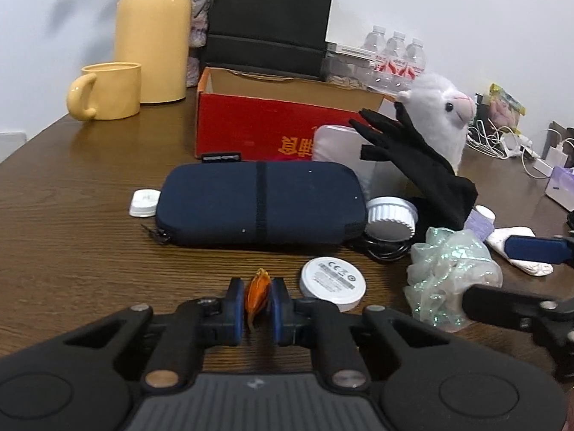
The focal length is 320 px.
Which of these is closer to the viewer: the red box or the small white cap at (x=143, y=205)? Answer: The nearer one is the small white cap.
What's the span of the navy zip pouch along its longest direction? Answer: Best guess, 137 millimeters.
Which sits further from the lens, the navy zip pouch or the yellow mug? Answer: That would be the yellow mug.
